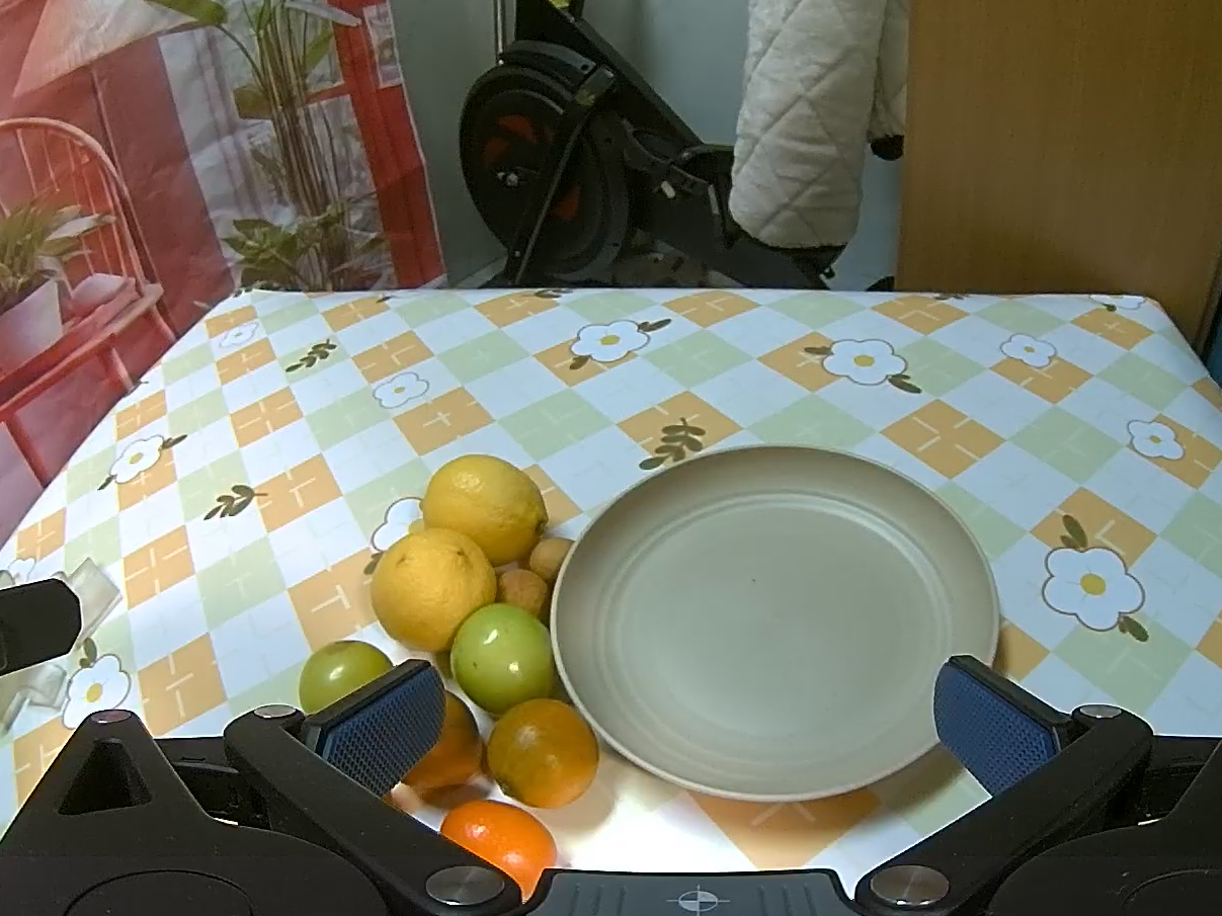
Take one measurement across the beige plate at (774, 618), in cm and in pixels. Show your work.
Physical size ≈ 19.4 cm
Opposite edges: (550, 624), (999, 624)
Size in pixels = 999 - 550 = 449 px
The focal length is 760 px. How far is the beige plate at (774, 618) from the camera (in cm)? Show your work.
Depth = focal length · physical size / size in pixels = 760 · 19.4 / 449 = 32.8 cm
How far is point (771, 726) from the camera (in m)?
0.30
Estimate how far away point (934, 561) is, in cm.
34.8
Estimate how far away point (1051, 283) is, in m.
0.62
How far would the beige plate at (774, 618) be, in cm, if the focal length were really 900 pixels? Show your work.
Depth = focal length · physical size / size in pixels = 900 · 19.4 / 449 = 38.9 cm
